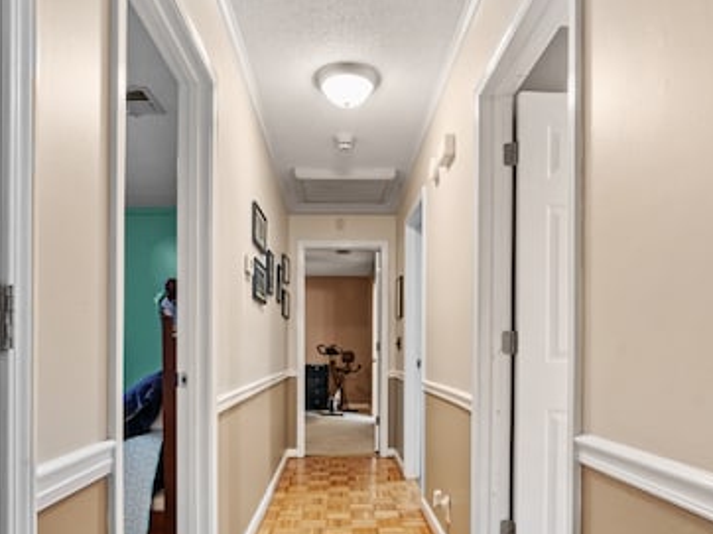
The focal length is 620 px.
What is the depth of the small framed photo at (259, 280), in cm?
343.2
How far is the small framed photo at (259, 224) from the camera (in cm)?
344.9
